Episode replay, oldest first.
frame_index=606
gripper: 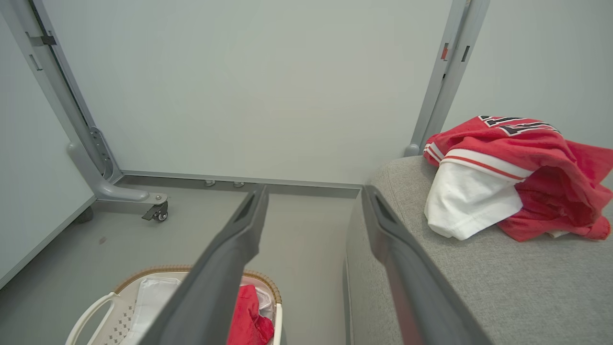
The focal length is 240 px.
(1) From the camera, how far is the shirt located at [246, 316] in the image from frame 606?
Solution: 358 mm.
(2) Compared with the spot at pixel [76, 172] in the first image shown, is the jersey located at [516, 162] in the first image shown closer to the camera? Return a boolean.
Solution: True
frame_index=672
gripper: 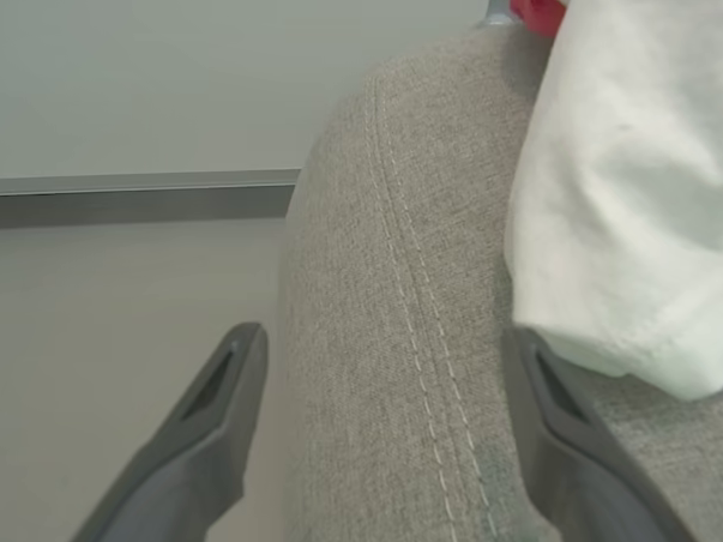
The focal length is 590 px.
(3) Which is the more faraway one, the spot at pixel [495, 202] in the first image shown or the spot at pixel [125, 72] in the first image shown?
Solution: The spot at pixel [125, 72] in the first image shown is farther.
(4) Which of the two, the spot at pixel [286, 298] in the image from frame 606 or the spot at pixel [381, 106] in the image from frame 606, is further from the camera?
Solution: The more distant is the spot at pixel [381, 106] in the image from frame 606.
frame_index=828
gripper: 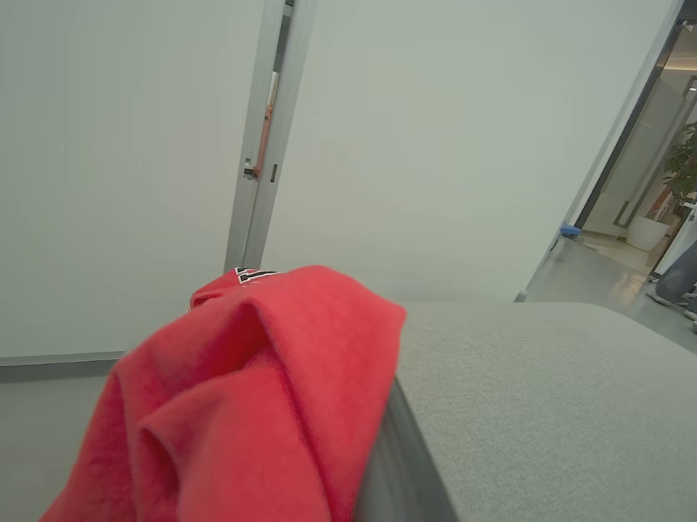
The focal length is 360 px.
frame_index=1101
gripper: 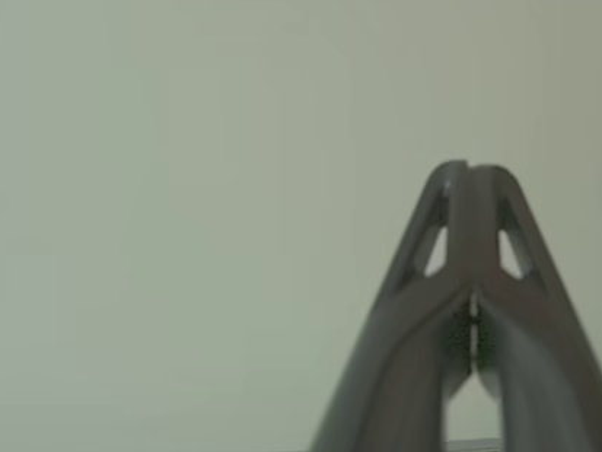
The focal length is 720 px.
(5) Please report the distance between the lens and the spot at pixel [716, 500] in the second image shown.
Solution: Approximately 108 mm.
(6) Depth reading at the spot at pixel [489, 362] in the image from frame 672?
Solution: The depth is 143 mm.
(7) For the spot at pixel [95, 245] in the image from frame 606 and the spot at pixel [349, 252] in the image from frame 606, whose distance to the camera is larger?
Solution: the spot at pixel [95, 245] in the image from frame 606
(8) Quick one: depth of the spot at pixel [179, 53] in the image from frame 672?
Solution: About 516 mm from the camera.
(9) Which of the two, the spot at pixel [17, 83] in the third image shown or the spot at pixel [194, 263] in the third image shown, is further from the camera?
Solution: The spot at pixel [194, 263] in the third image shown is further.
